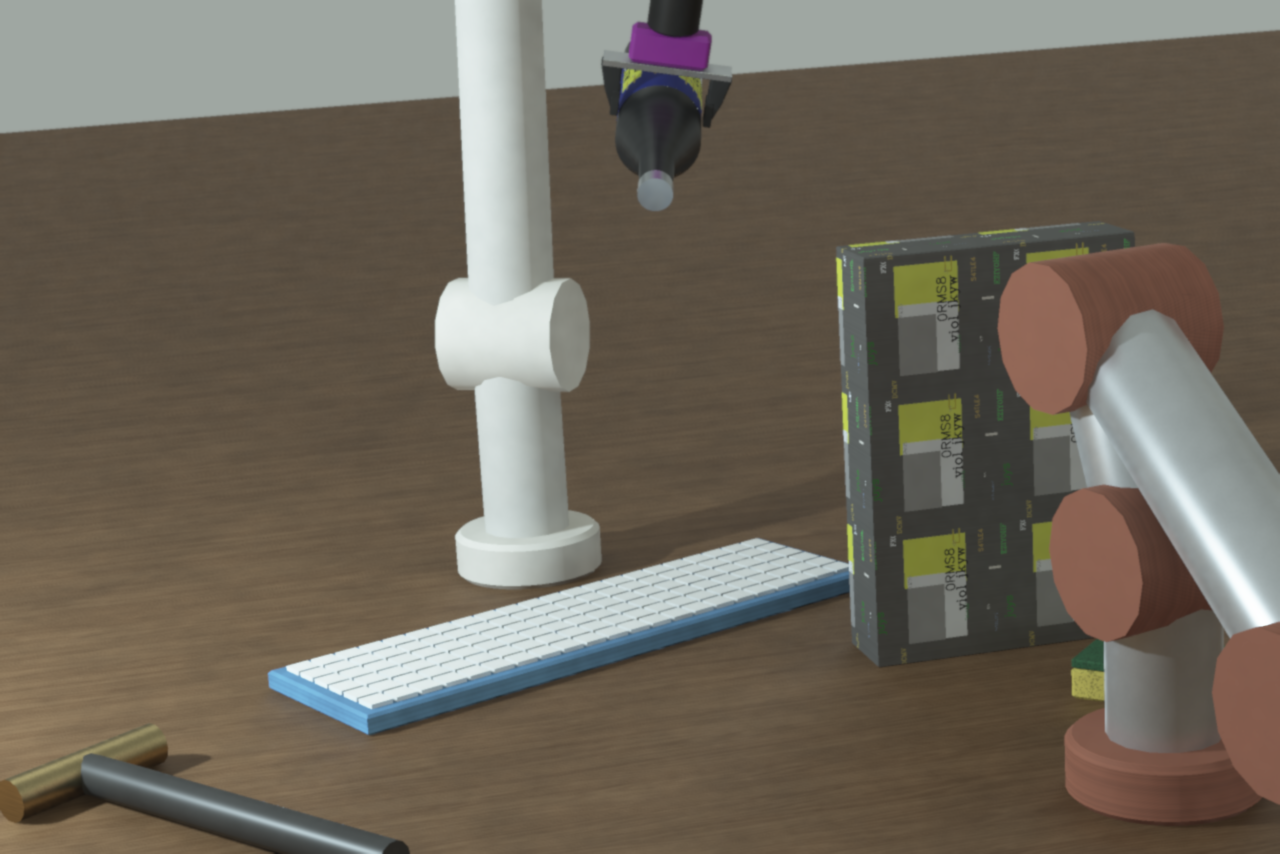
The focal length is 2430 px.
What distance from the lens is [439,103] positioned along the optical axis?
5.809m

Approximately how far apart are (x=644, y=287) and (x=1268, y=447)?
1.149 metres

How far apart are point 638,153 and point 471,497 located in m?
0.333

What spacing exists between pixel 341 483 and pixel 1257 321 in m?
1.079

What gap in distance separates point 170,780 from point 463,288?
54.1 cm

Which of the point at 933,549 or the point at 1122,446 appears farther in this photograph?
the point at 933,549

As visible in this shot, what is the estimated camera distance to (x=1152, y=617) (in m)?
1.312

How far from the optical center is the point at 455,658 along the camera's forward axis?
163.7cm

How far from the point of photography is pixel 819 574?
1.778m

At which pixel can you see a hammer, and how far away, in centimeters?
[178,799], 140.5 centimeters

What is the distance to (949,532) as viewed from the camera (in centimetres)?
161.0

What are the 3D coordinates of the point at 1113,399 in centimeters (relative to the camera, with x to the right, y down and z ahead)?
(25.4, -1.5, 129.8)

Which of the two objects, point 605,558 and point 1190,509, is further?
point 605,558

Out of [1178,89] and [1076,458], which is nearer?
[1076,458]

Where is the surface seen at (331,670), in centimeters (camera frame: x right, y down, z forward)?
(-20.8, 16.4, 163.2)

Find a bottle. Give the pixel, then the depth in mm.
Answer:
(658, 130), 2095 mm

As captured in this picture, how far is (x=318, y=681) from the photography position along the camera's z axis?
5.277 feet

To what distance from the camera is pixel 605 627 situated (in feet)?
5.533

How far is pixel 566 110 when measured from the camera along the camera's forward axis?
546.0 cm
